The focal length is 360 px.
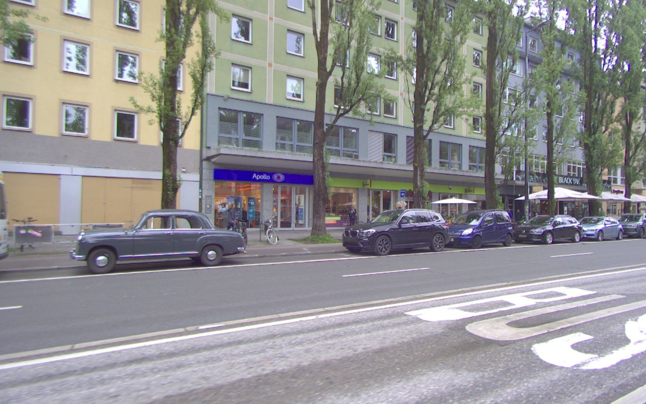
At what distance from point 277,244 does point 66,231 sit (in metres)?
10.9

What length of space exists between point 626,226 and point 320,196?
841 inches

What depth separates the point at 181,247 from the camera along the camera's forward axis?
984cm

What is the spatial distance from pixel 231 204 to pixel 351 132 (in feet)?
40.2

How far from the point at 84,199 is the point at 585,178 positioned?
3773 cm

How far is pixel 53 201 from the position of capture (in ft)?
57.3

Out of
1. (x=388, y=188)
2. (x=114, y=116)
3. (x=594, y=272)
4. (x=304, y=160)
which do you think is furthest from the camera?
(x=388, y=188)

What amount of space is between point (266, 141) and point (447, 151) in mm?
16421

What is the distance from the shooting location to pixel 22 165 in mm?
16816

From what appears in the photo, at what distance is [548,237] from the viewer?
1877 centimetres

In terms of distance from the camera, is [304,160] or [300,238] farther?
[304,160]

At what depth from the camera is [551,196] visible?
113ft

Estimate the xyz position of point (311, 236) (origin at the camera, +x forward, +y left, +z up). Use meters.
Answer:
(17.64, 0.54, -1.62)

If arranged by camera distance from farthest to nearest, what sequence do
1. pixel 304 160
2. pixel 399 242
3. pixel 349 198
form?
pixel 349 198 → pixel 304 160 → pixel 399 242

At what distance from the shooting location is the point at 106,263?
898 centimetres

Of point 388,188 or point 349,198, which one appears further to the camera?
point 349,198

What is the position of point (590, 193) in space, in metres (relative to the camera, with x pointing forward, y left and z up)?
(31.12, -22.85, 0.69)

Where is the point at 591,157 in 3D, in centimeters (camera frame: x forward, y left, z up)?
(3167, -2333, 369)

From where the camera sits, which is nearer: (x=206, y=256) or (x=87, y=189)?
(x=206, y=256)

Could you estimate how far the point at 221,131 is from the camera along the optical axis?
21.6m

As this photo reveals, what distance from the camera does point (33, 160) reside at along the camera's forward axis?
17111mm

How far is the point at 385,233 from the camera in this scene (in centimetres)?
1337

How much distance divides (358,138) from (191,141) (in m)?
11.6
